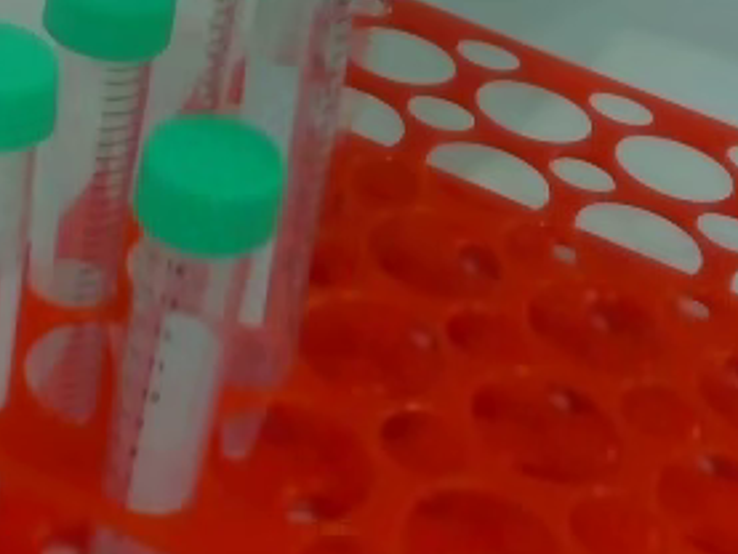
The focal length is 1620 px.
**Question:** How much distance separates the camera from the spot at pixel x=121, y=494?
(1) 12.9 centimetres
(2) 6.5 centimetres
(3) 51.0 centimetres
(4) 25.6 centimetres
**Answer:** 4

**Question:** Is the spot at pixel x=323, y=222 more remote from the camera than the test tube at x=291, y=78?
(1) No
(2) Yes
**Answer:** 2

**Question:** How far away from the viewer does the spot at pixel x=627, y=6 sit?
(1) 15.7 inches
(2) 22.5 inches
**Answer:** 2

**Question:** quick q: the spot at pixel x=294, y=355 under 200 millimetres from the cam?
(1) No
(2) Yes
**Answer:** 1

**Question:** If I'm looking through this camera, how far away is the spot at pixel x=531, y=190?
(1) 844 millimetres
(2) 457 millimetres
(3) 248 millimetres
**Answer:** 2

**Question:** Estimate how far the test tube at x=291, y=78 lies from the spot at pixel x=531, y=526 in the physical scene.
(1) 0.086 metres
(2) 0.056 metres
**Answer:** 1

